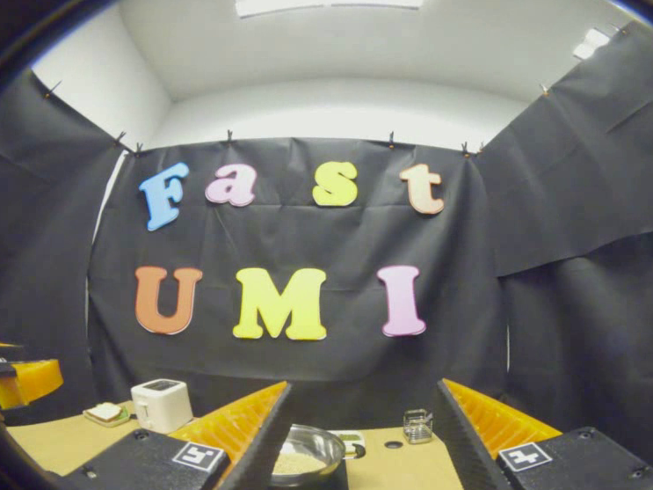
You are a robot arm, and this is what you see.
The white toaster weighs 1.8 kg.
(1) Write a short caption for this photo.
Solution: A robot gripper faces a tabletop with kitchen items in front of a black curtain decorated with colorful letters.
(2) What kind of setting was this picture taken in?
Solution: It was taken indoors, in a space enclosed by black cloth hung below a white ceiling.
(3) Find which of the pot at (305, 456) and point (426, 67) lies farther from the camera.
Solution: Point (426, 67)
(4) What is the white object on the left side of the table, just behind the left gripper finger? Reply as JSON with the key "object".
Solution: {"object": "toaster"}
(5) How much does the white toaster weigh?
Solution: The white toaster weighs 1.8 kg.
(6) How far away does point (376, 367) sit from the point where this was shot?
Solution: Approximately 93.0 cm
